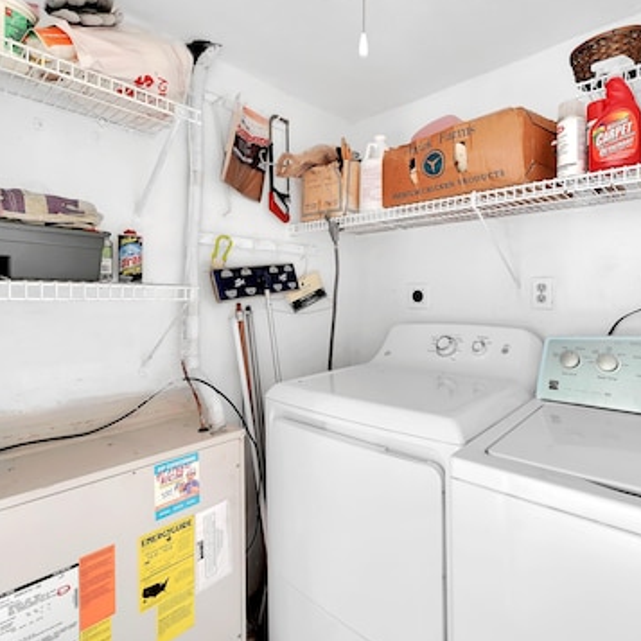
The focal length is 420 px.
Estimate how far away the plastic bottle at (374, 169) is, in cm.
172.4
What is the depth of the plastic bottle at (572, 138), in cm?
124.2
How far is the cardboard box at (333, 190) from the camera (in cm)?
179.7
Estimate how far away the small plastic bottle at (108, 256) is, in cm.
128.4
